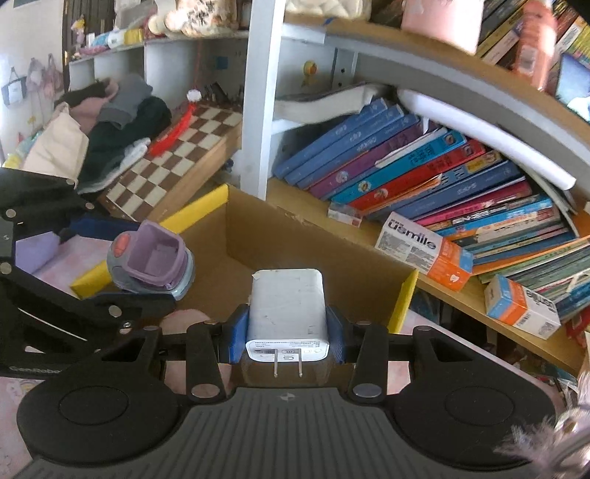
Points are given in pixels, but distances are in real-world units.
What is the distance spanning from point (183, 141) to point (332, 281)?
0.34 meters

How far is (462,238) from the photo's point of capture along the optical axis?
0.35 meters

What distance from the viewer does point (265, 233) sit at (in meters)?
0.33

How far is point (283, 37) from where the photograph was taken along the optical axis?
287 mm

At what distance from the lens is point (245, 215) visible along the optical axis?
32.9cm

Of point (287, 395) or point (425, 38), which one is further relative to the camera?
point (425, 38)

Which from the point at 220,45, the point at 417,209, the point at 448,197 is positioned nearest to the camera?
the point at 448,197

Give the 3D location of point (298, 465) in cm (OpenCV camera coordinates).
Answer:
(0.2, 3.7, 3.5)

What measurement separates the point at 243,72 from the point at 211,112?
295 millimetres

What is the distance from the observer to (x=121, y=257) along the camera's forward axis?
0.15m

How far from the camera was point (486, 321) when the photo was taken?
1.002ft

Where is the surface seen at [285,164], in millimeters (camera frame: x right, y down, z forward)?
(2, -142, 470)

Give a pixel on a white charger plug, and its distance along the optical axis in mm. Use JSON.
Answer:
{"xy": [287, 313], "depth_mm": 132}

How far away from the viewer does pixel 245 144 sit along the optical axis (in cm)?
38.3

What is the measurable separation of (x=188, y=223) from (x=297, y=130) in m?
0.26

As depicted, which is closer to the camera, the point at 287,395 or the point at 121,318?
the point at 287,395

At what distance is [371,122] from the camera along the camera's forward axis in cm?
35.2

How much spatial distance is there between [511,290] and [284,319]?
36.1 cm
